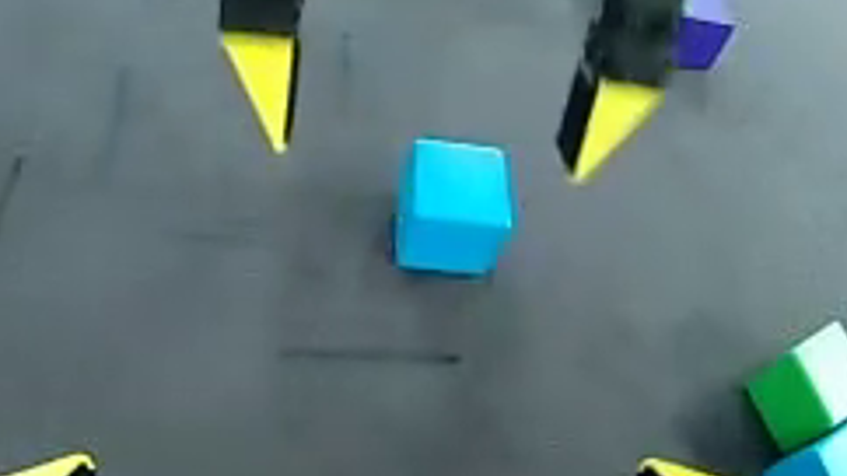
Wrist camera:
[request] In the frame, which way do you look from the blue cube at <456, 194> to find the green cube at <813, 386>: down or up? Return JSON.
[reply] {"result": "down"}
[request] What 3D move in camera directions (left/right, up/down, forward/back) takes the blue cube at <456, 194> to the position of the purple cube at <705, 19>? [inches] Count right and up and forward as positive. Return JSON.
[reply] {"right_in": 4.8, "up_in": 3.1, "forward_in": 2.9}
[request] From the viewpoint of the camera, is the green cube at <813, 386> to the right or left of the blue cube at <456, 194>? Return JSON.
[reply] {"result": "right"}
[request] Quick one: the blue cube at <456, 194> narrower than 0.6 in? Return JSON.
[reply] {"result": false}
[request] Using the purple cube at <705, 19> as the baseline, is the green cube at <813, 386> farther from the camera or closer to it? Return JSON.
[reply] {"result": "closer"}
